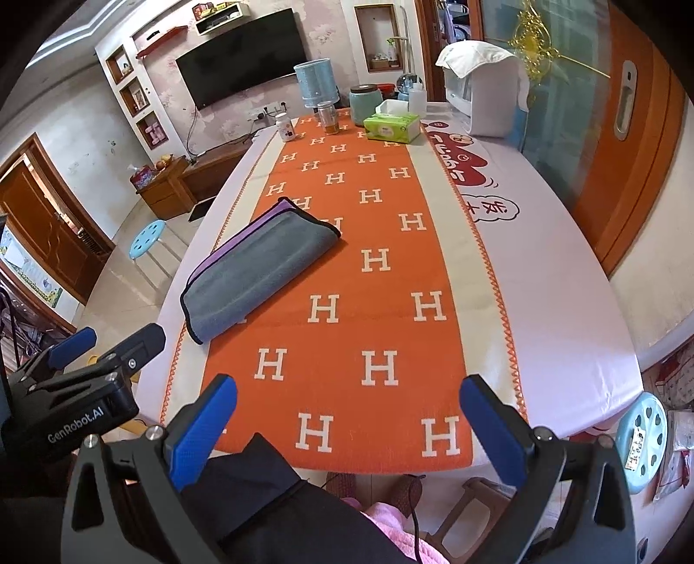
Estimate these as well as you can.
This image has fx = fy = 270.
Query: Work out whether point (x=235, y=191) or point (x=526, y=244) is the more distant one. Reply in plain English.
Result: Looks like point (x=235, y=191).
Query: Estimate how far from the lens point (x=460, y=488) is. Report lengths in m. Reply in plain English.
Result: 0.722 m, roughly.
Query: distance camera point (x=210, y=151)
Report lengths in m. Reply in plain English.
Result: It's about 2.090 m away.
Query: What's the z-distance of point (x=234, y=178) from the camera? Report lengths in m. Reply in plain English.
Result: 0.702 m.
